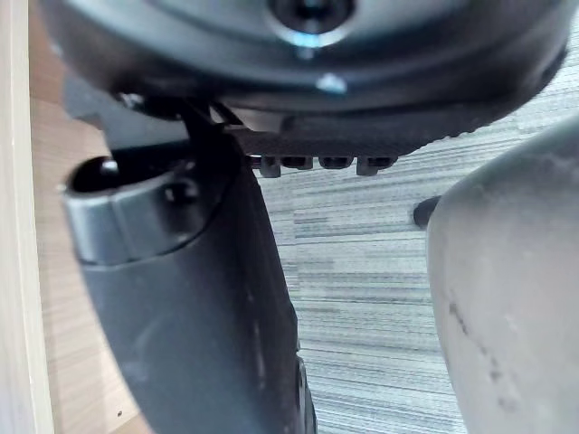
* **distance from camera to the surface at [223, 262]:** 6.1 cm
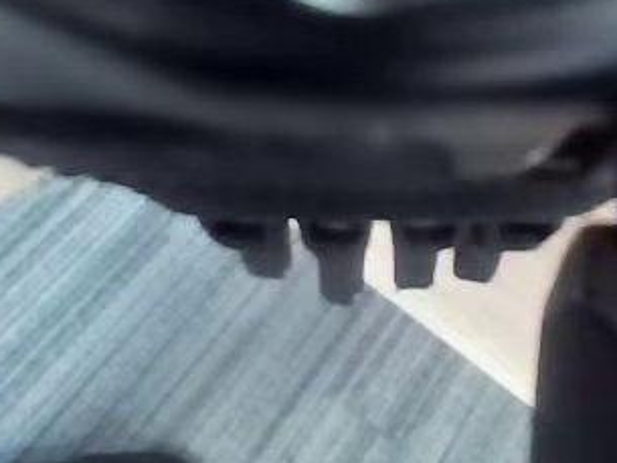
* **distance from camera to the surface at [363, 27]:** 4.9 cm
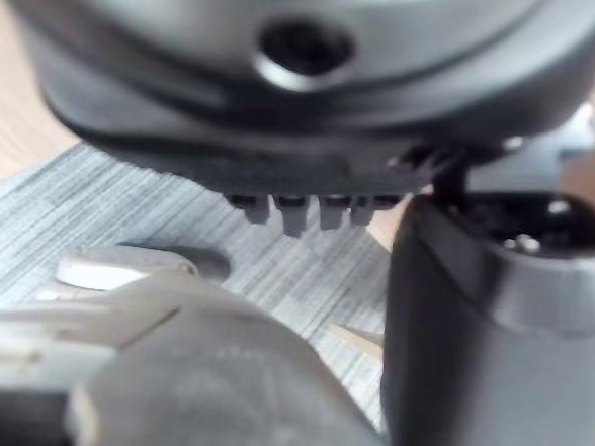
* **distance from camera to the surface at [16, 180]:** 48.4 cm
